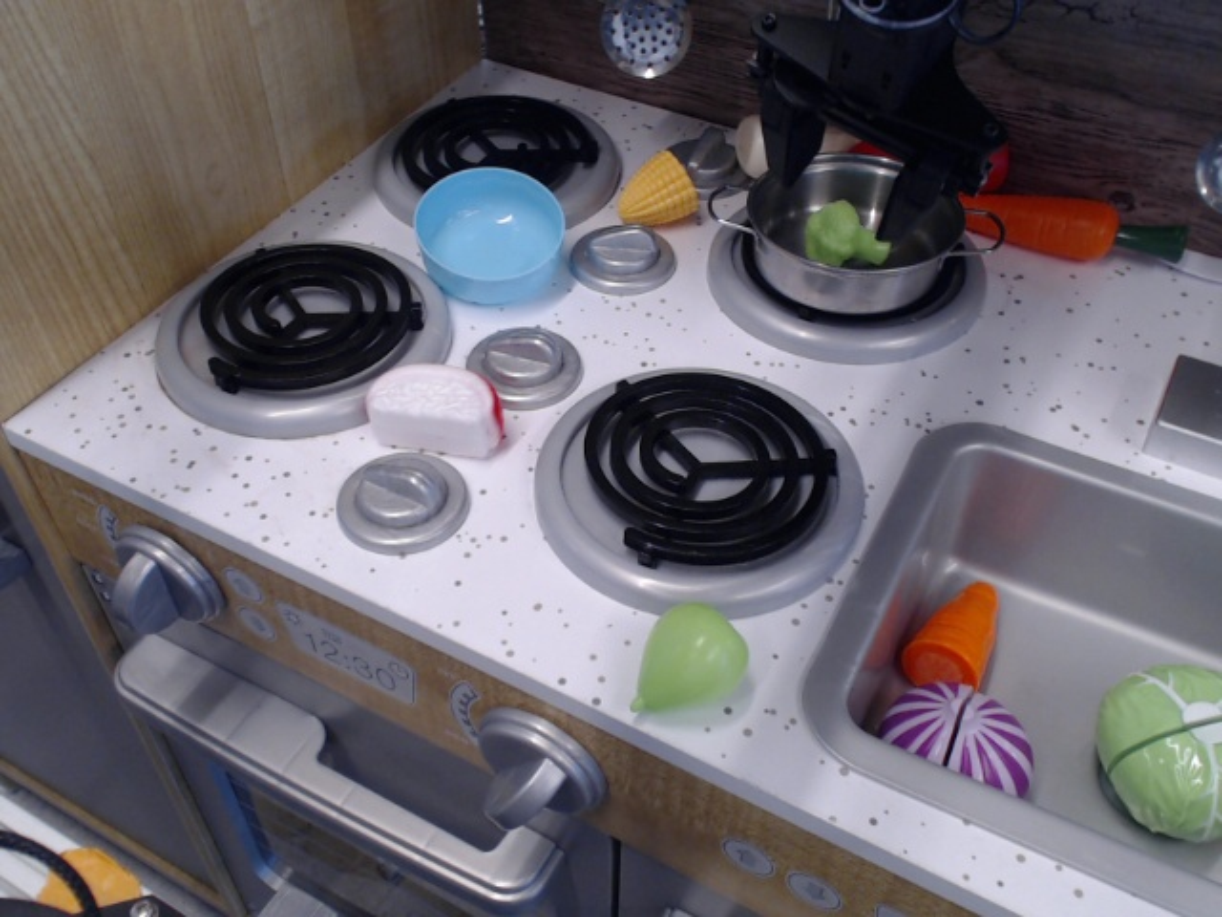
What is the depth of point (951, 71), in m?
0.422
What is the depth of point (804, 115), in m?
0.460
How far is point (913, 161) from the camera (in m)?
0.429
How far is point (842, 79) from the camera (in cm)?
41.7
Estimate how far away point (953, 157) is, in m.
0.426
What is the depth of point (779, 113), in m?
0.449
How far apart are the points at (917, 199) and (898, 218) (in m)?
0.018
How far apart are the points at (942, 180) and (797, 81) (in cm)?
6.7
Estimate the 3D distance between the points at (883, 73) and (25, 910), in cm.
35.6
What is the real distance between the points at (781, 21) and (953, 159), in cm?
8.2
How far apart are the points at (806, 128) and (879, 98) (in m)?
0.062
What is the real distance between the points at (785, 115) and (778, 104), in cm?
0.6
